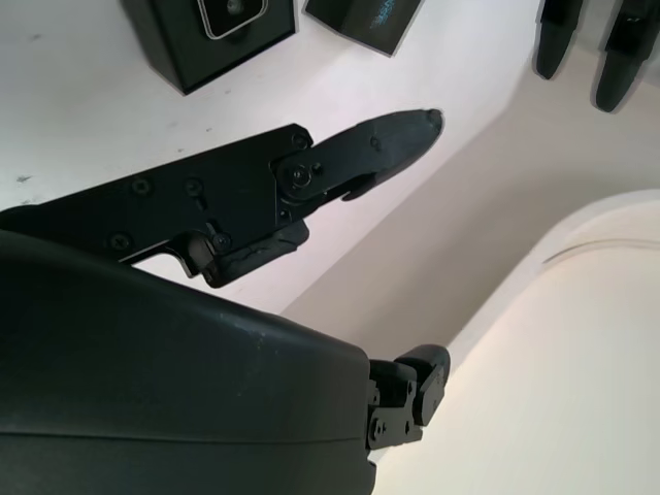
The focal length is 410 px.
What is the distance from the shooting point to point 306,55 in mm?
338

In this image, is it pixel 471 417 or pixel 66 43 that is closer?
pixel 66 43

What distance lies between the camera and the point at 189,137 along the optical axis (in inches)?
11.84

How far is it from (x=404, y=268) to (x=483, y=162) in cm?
39.0

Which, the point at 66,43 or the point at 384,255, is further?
the point at 384,255

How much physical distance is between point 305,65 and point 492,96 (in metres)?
0.597

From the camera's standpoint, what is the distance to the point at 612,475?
86.1 centimetres

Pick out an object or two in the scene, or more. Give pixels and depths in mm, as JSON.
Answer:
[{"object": "box", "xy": [196, 58], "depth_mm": 218}]

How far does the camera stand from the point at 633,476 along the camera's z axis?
0.855 m

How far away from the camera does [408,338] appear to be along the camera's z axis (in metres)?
1.057

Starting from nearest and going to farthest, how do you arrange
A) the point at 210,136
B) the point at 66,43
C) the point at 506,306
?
the point at 66,43 → the point at 210,136 → the point at 506,306

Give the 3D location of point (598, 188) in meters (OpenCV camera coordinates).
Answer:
(0.723, -0.169, 1.118)

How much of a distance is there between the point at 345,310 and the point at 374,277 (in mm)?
117

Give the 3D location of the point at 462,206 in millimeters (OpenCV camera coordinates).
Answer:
(352, -120, 1152)

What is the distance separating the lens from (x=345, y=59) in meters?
0.381

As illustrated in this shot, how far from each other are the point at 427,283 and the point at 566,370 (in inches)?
15.46

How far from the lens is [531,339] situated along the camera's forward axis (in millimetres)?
1004

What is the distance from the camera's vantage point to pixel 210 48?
0.723ft
